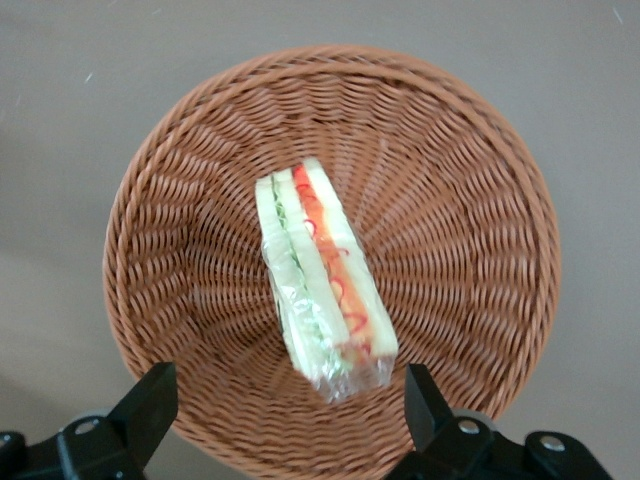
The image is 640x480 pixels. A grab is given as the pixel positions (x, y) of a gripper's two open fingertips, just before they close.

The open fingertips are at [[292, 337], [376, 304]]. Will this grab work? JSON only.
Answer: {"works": false, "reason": "too_narrow"}

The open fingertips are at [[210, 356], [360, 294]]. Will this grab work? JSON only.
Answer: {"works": false, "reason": "finger_hits_object"}

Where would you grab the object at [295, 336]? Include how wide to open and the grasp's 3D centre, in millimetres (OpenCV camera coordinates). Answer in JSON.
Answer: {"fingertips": [[274, 345], [394, 296]], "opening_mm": 69, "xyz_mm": [6, 40, 206]}

